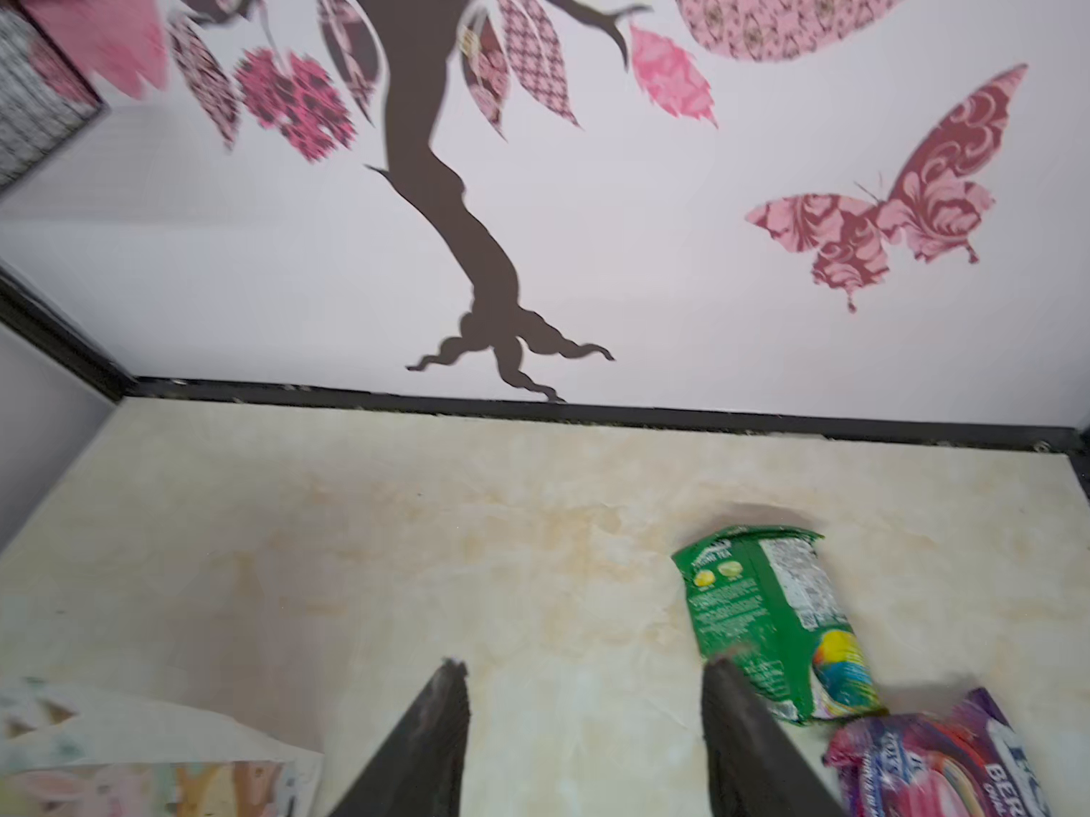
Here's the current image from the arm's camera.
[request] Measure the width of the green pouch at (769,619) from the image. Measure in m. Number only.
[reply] 0.114
